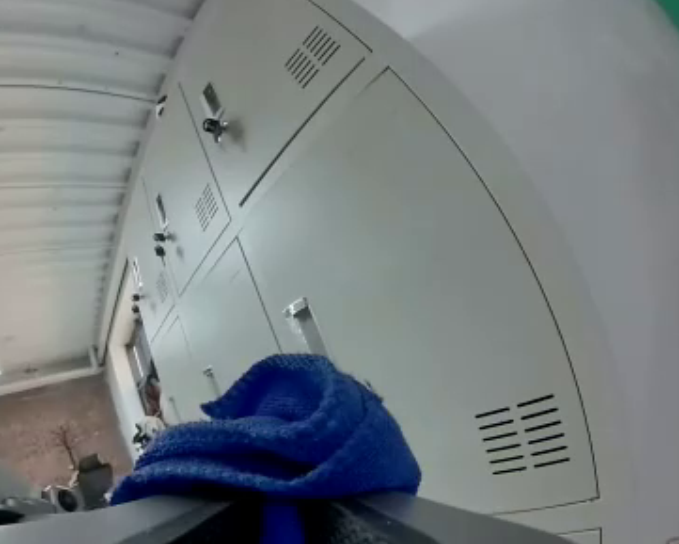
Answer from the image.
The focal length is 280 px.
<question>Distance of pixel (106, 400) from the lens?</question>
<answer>11.2 ft</answer>
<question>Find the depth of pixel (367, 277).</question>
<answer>0.9 ft</answer>
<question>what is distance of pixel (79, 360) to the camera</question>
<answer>10.9 ft</answer>
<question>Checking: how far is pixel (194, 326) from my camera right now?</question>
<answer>1.7 ft</answer>
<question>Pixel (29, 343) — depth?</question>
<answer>7.6 ft</answer>
